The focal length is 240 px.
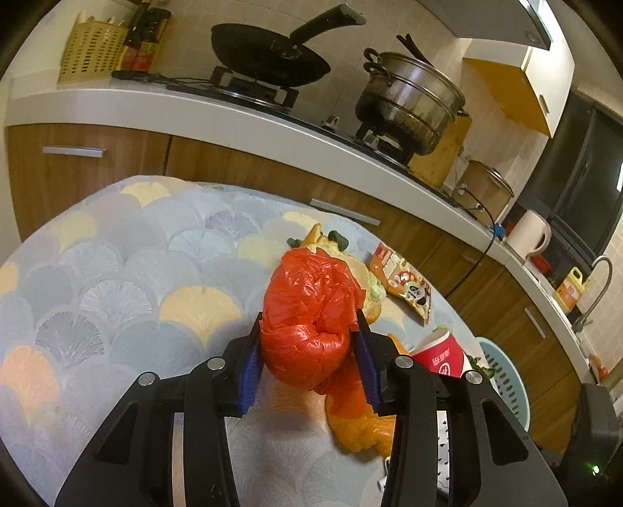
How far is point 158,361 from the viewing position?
0.368 ft

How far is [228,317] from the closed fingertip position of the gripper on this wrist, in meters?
0.07

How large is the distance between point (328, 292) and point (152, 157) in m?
0.32

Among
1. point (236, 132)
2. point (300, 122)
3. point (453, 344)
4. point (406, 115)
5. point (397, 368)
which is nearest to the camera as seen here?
point (397, 368)

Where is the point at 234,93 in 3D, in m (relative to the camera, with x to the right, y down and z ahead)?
(-0.165, -0.350, 0.403)

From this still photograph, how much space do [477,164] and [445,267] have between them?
59.6 cm

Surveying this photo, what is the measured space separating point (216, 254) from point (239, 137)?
0.551 ft

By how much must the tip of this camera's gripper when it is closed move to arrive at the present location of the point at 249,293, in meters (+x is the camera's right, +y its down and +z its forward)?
(-0.049, -0.007, 0.055)

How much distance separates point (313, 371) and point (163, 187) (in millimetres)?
244

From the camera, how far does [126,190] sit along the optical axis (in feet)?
0.62

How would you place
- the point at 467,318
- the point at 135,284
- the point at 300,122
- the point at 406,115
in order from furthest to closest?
the point at 467,318, the point at 406,115, the point at 300,122, the point at 135,284

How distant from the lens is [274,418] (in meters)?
0.12

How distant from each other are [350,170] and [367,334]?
30.1cm

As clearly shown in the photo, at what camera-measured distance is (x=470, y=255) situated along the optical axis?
602mm

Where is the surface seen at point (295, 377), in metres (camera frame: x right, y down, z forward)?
(-0.006, 0.047, 0.086)

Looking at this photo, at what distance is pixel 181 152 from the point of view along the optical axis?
0.882 ft

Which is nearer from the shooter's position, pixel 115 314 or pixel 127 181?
pixel 115 314

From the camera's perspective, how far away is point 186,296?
0.16 m

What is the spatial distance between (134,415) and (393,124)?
68.9 centimetres

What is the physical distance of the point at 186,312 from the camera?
0.480 feet

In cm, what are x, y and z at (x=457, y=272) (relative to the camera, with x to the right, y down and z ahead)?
(45.5, 4.5, 64.7)

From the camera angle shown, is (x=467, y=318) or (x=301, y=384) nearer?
(x=301, y=384)

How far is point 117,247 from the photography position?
0.15m

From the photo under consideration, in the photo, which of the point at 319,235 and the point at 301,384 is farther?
the point at 319,235

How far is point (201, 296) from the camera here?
0.530ft

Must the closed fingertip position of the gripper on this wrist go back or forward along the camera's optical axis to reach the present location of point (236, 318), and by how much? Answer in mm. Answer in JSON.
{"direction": "forward", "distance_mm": 33}

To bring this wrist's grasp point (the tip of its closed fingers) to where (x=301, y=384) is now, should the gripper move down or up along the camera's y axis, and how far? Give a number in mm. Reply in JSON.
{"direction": "down", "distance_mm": 18}
